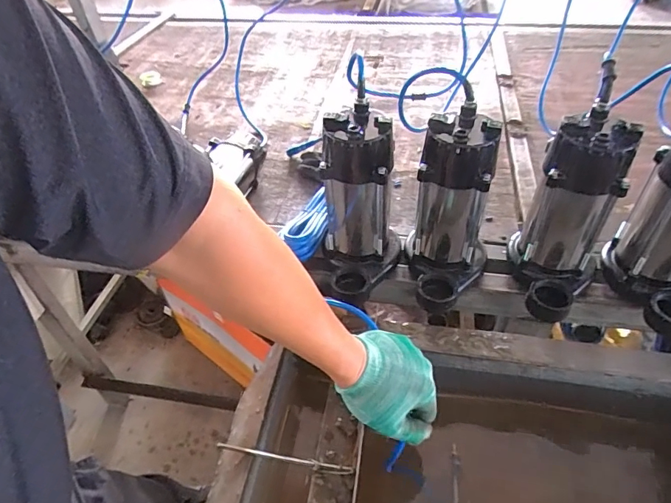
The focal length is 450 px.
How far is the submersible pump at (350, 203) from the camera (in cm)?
63.4
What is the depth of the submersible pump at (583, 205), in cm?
57.9
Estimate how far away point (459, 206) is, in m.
0.548
